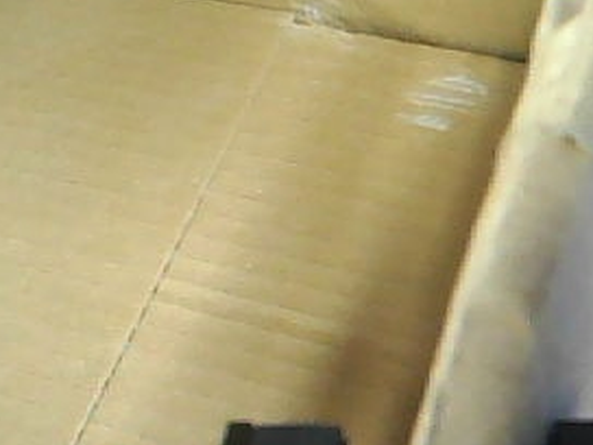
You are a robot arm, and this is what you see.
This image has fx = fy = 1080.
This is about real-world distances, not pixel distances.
Measure pixel (x=16, y=258) to pixel (x=485, y=40), straight line. Roughly is fine. -> ~16 cm
Measure pixel (x=478, y=378) to pixel (x=334, y=149), straight line. Roughly is fine. -> ~26 cm
Measure pixel (x=306, y=55) to pixel (x=367, y=123), straight line. Roughly is fine. -> ~4 cm
Under 80 cm from the camera, pixel (x=306, y=55)? Yes or no? -> yes
Give me the range from the camera to pixel (x=478, y=378). Roughly is fine. -> ~9 cm
How far does the camera sit from pixel (x=127, y=347)? Roughly is fine. -> ~33 cm
